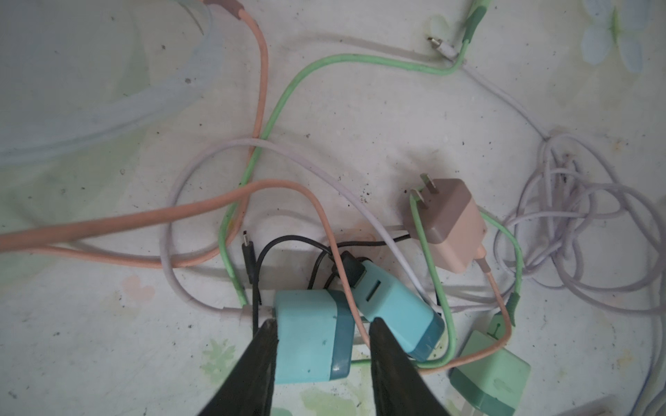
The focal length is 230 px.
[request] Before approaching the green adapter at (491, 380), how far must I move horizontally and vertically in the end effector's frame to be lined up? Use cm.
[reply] 11.9 cm right, 9.3 cm down
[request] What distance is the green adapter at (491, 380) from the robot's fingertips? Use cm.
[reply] 15.4 cm
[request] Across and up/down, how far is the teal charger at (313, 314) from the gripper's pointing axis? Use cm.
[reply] 0.5 cm left, 2.2 cm down
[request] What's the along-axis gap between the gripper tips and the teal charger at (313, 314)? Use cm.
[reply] 2.7 cm
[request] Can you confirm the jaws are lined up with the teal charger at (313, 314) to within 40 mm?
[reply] Yes
